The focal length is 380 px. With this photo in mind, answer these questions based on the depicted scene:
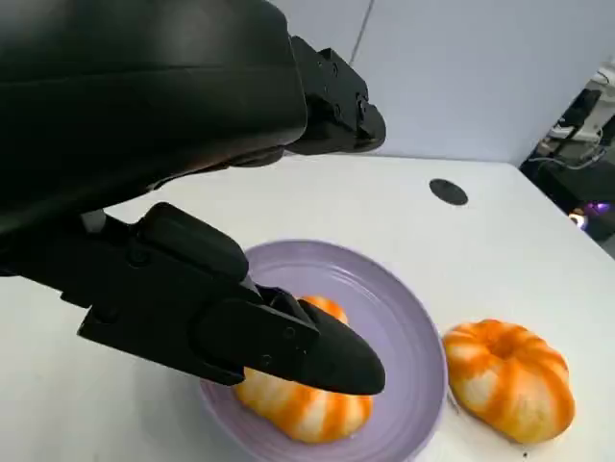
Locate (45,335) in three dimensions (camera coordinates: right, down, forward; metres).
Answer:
(-0.185, 0.071, 0.259)

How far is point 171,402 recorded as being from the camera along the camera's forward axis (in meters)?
0.248

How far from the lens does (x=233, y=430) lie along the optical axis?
0.216 m

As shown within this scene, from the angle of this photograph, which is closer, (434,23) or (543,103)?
(434,23)

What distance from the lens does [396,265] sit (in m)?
0.386

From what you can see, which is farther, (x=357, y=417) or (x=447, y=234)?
(x=447, y=234)

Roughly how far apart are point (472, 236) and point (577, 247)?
0.516ft

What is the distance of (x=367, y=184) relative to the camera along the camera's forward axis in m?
0.470

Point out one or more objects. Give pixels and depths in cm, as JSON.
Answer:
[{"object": "plate", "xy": [384, 290], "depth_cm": 33.1}, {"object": "bread", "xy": [303, 413], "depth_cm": 22.0}]

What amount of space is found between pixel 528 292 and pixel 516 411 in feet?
0.584

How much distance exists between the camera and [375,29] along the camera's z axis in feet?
1.310

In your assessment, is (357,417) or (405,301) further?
(405,301)

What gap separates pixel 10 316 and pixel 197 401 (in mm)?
146

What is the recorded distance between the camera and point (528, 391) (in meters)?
0.264

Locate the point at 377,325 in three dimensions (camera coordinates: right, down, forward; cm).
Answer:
(5.4, 7.8, 31.5)

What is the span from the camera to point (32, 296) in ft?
0.902

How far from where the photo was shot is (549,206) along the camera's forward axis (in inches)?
21.26

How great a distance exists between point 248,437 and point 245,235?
7.43 inches
